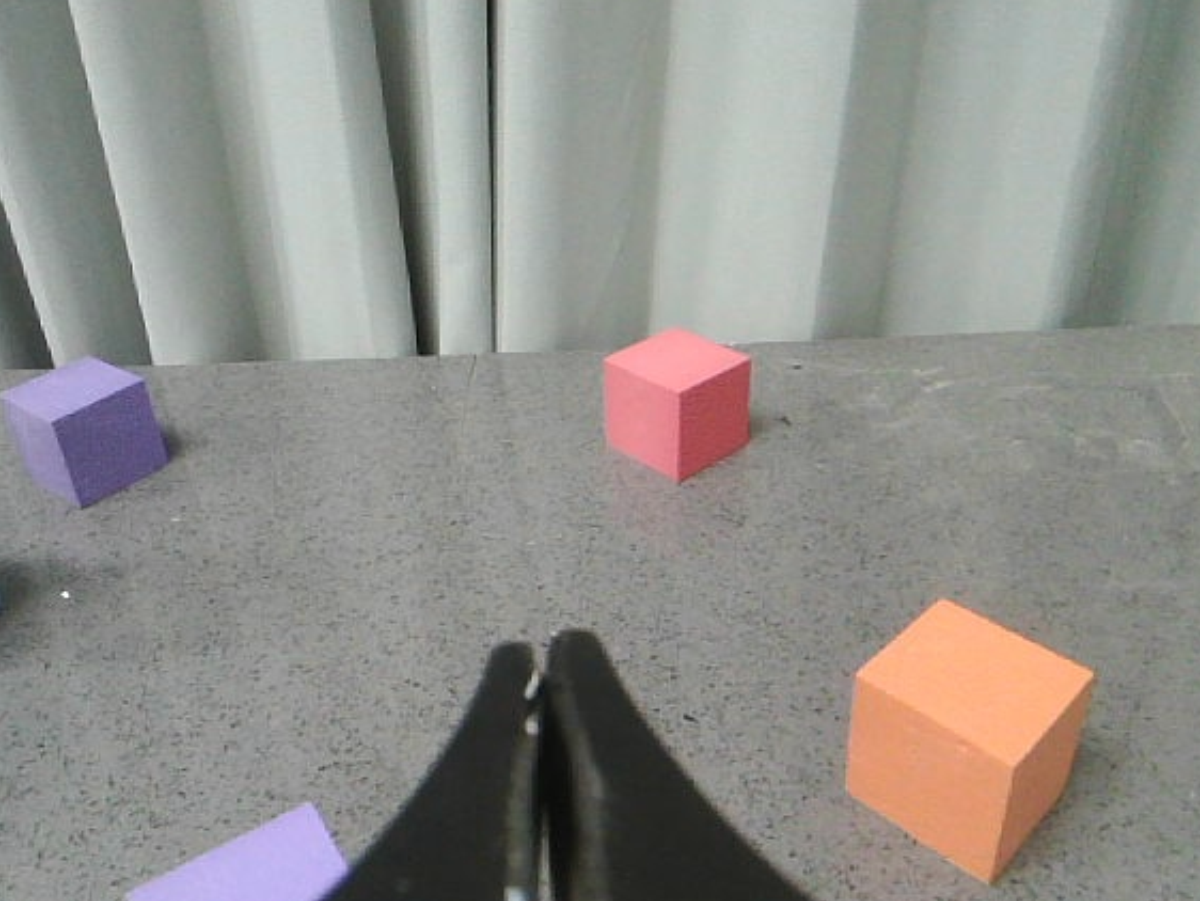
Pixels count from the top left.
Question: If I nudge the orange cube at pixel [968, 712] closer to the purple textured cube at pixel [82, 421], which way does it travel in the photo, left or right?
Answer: left

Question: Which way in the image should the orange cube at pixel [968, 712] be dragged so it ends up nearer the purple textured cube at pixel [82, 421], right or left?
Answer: left

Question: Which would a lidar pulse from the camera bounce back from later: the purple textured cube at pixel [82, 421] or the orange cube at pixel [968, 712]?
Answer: the purple textured cube

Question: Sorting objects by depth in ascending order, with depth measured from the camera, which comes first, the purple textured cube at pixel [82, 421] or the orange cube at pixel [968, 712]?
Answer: the orange cube

